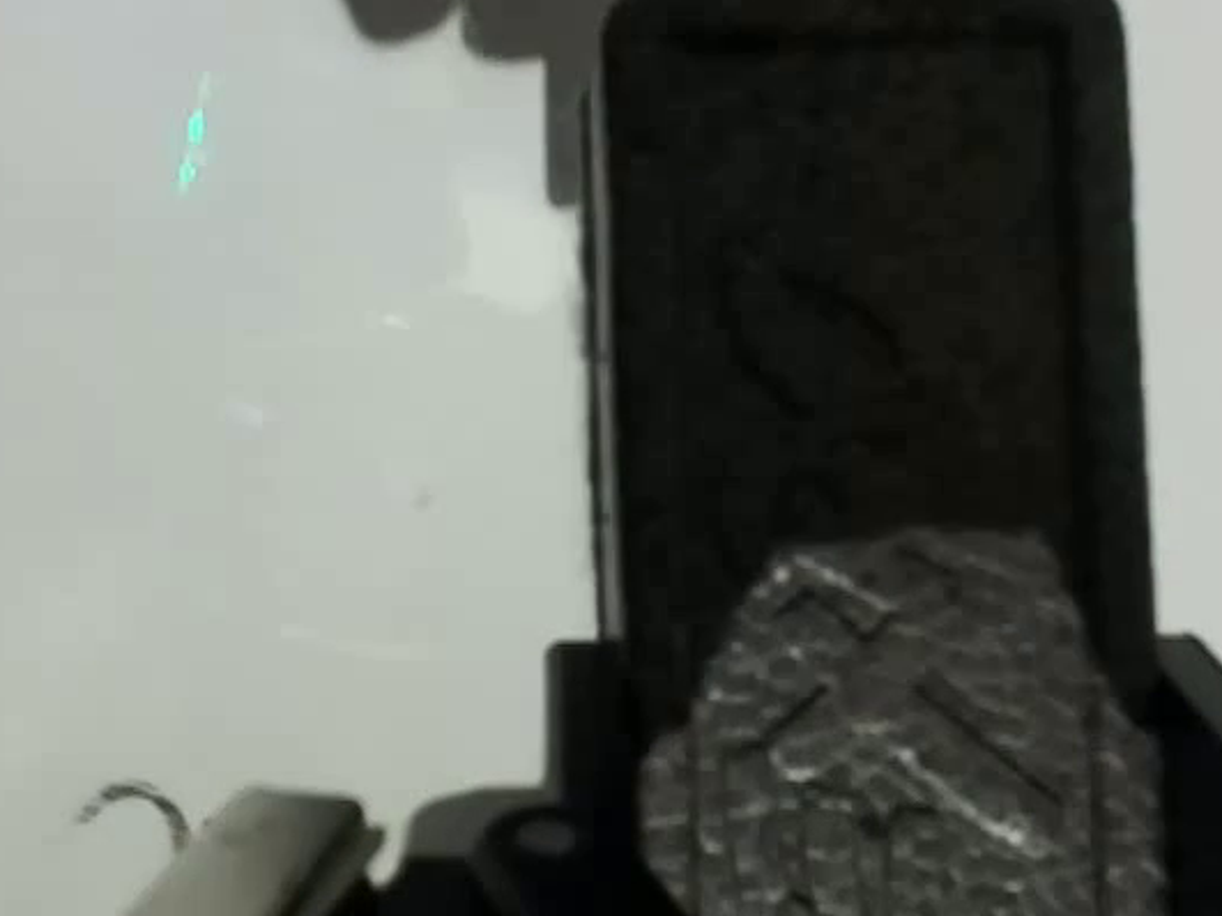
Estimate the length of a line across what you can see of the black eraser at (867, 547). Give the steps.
Real size ≈ 4.9 cm
Edge pixels: (599, 561), (1148, 533)
Size in pixels = √((1148 - 599)² + (561 - 533)²) = 550 px
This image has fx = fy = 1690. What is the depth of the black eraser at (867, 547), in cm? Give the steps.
Distance from the camera = focal length · real size / size in pixels = 1690 · 4.9 / 550 = 15.1 cm
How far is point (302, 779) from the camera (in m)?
0.234
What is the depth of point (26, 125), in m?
0.233
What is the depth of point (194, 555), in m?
0.233
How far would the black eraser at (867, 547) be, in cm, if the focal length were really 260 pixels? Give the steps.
Distance from the camera = focal length · real size / size in pixels = 260 · 4.9 / 550 = 2.3 cm
